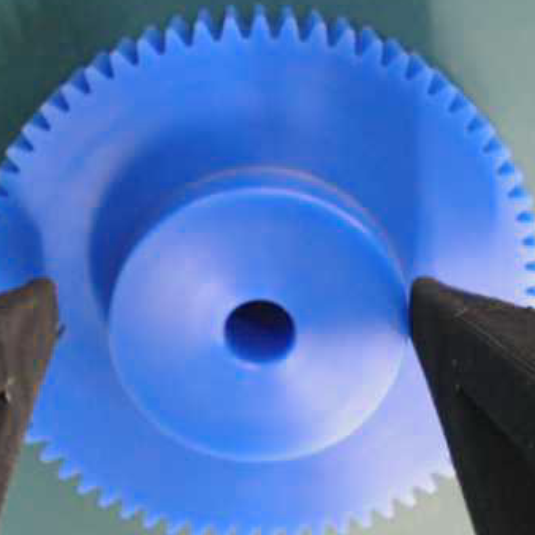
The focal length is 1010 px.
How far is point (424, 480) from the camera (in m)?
0.19
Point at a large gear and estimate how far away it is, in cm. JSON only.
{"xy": [231, 195], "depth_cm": 16.0}
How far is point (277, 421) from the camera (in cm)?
17.3
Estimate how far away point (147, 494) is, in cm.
18.6
